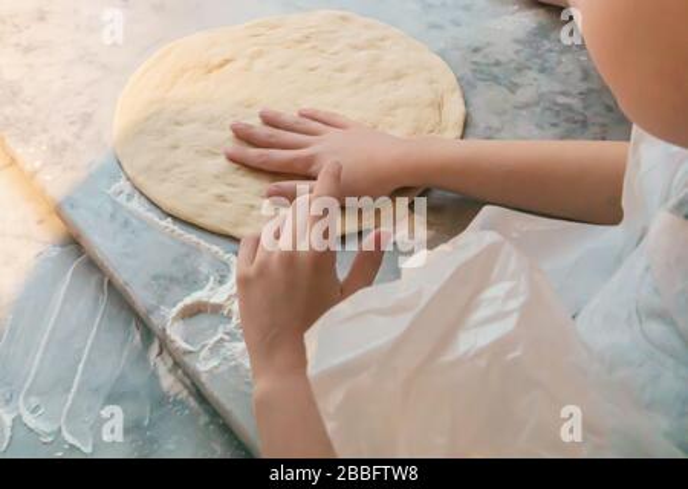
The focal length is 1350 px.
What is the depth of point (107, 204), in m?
1.03
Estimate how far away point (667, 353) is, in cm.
79.3
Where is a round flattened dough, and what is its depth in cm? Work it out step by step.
Pixel: (269, 78)
Edges: (116, 148), (438, 57)
Size in pixels = √((438 − 116)² + (148 − 57)²) = 335 px
Actual size ≈ 27.0 cm
Distance = focal length × actual size ÷ size in pixels = 1350 × 27.0 ÷ 335 = 108.8 cm
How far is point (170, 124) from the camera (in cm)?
106.7
